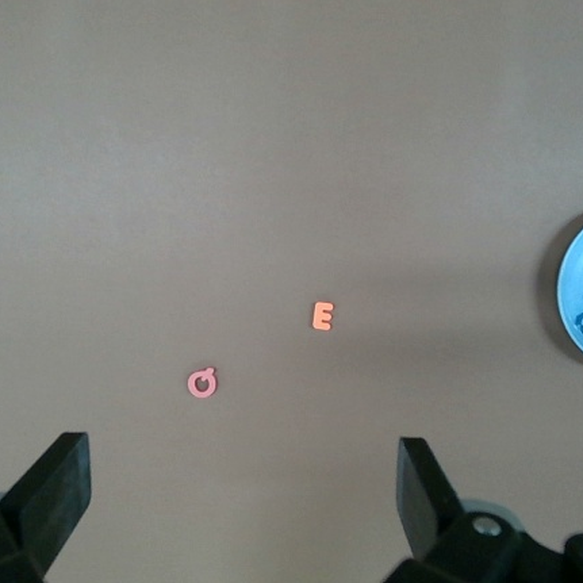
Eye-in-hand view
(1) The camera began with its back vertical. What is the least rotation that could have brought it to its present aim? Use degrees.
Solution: 82 degrees
